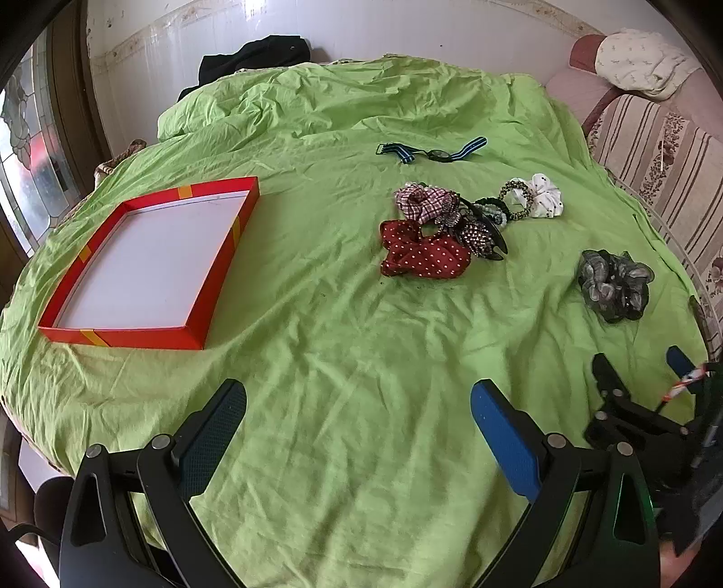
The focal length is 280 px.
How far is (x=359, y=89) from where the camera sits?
0.475 m

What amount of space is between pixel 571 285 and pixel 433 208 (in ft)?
0.589

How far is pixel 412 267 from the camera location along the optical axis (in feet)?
0.751

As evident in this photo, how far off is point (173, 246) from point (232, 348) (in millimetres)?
185

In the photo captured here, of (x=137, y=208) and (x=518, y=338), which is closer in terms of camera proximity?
(x=518, y=338)

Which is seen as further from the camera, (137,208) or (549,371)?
(137,208)

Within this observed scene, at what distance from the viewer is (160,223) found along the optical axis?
0.314m

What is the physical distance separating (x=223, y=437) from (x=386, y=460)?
0.101 m

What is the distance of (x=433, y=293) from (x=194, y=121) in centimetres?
73.9

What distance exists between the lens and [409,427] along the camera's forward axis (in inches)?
6.17

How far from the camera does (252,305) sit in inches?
8.79

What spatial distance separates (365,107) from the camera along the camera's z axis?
487mm

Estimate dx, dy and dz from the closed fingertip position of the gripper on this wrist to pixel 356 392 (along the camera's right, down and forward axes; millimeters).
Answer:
(-1, 24, 42)

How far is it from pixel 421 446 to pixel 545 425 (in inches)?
3.62

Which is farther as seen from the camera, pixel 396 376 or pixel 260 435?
pixel 396 376

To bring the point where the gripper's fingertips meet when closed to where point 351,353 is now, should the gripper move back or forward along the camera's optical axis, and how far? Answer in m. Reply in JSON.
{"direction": "forward", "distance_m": 0.064}

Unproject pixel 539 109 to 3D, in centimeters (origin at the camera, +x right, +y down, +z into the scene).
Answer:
(40.1, -42.7, 40.6)

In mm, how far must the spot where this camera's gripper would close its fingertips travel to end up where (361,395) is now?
48

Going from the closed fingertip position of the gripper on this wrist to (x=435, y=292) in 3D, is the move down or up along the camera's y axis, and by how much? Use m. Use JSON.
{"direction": "up", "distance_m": 0.043}

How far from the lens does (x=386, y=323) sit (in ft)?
0.700

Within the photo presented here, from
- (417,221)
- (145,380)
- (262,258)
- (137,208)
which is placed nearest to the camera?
(145,380)

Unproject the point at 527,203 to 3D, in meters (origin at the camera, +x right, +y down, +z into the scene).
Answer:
(0.231, -0.135, 0.312)

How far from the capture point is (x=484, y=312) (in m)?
0.220

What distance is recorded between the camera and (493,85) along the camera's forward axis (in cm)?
45.4

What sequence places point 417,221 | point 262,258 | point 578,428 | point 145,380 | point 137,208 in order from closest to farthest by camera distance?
point 578,428, point 145,380, point 262,258, point 417,221, point 137,208

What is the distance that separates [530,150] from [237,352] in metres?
0.595

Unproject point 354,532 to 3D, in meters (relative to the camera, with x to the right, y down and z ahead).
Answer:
(-0.003, 0.130, 0.116)
